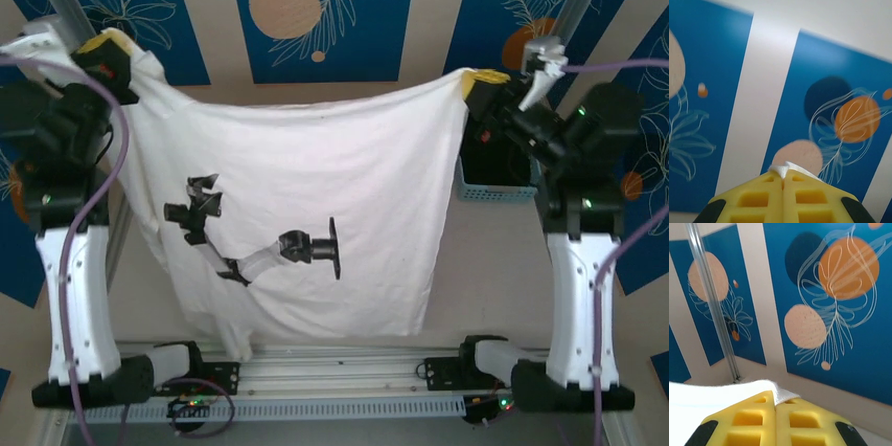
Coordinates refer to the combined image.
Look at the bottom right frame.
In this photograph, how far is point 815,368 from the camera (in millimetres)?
709

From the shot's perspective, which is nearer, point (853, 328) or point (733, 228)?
point (853, 328)

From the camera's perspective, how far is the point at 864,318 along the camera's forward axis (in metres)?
0.522

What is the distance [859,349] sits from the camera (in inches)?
22.39

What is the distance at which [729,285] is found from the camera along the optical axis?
32.72 inches

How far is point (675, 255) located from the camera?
0.774 metres

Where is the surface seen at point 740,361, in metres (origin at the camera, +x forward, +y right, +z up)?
(1.035, -0.224, -0.152)

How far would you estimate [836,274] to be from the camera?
52.2 centimetres

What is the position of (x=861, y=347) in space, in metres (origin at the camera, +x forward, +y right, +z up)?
(0.562, 0.240, -0.037)

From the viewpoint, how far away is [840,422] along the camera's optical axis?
6.4 centimetres

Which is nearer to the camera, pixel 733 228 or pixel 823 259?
pixel 823 259

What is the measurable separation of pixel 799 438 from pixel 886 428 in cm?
70.9

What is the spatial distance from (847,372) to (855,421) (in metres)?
0.207

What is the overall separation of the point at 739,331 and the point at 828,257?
22.28 inches

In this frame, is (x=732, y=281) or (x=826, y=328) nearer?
(x=826, y=328)

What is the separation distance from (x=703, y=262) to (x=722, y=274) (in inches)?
4.71

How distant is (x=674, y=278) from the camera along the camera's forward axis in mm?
781

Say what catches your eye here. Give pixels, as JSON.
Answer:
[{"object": "cloth", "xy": [694, 409]}]
